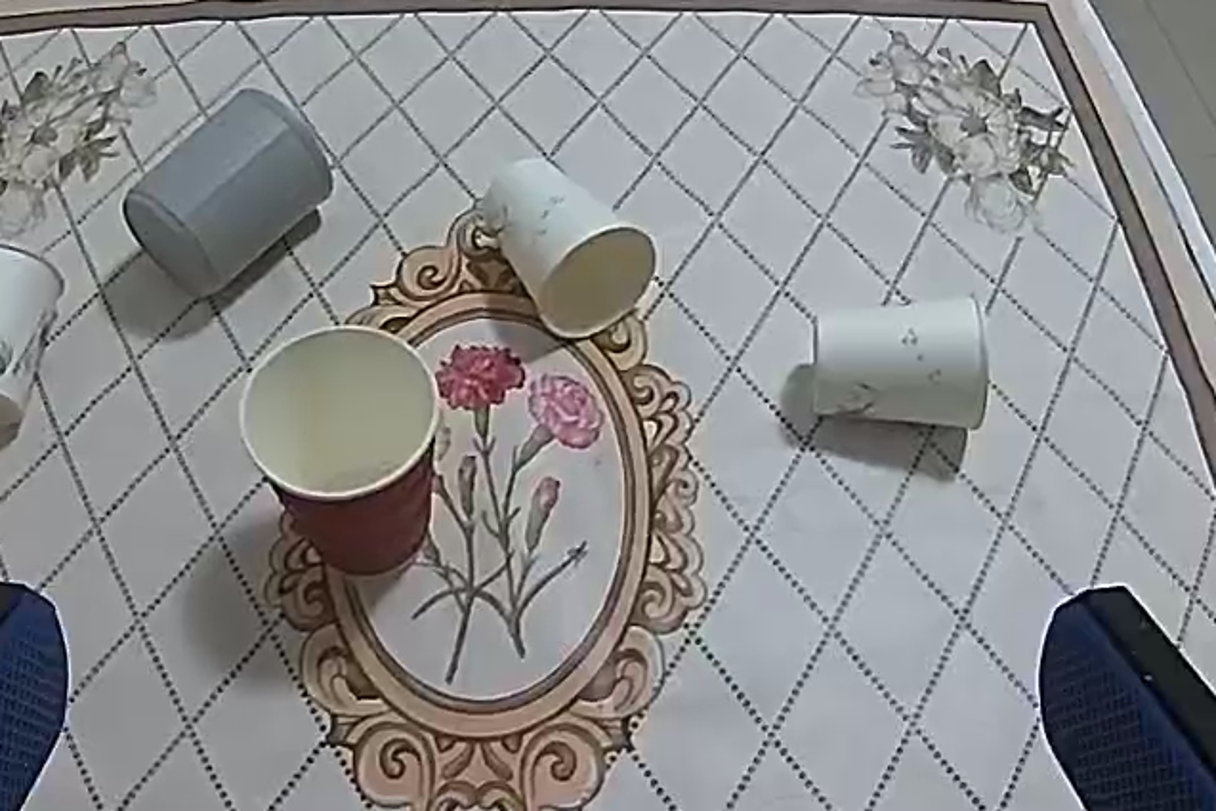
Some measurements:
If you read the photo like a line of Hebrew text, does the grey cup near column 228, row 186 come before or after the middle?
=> After.
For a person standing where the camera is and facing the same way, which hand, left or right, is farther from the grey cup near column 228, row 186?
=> Right.
